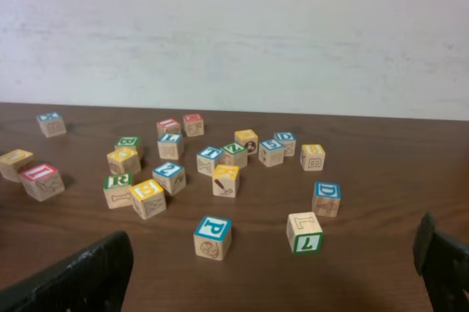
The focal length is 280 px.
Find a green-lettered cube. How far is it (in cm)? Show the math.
Position in the image: (304, 230)
Opposite edges: (302, 213), (306, 252)
Apparent size = sqrt((306 - 302)**2 + (252 - 213)**2) = 39 px
True size ~ 4.1 cm
Depth = focal length * true size / apparent size = 280 * 4.1 / 39 = 29.4 cm
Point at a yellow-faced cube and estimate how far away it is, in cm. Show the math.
Position in the image: (148, 191)
Opposite edges: (142, 183), (155, 215)
Apparent size = sqrt((155 - 142)**2 + (215 - 183)**2) = 35 px
True size ~ 4.1 cm
Depth = focal length * true size / apparent size = 280 * 4.1 / 35 = 32.8 cm
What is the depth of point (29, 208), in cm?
33.4
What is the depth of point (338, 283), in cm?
27.1
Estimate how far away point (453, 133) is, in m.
0.597
